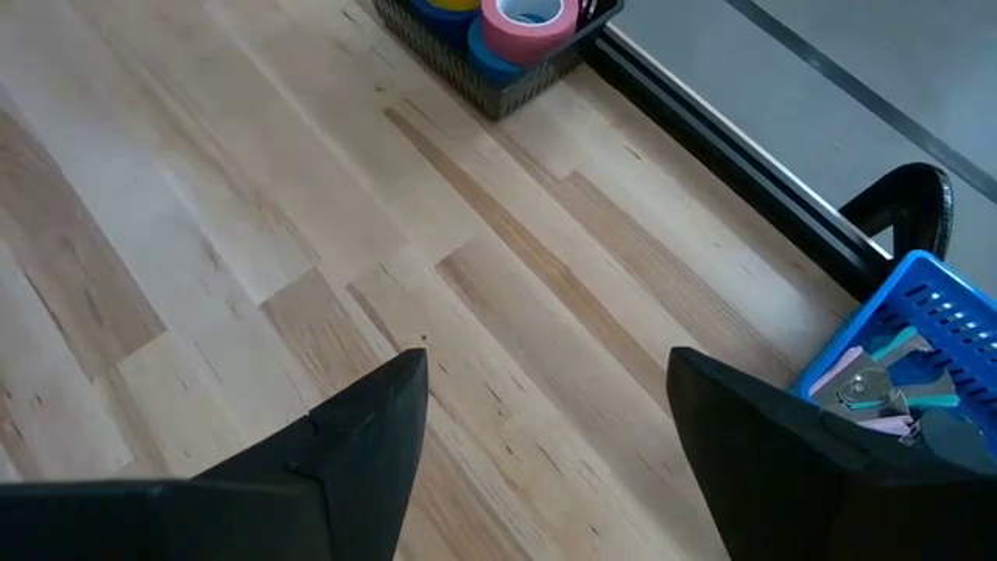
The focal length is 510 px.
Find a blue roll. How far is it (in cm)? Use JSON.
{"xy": [500, 70], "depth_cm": 32.7}
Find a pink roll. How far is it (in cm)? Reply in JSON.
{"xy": [527, 24], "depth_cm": 30.8}
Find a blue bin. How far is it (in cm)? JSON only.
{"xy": [926, 298], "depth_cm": 26.4}
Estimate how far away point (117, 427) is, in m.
0.255
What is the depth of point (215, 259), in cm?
29.2
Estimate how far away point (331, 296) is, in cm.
28.8
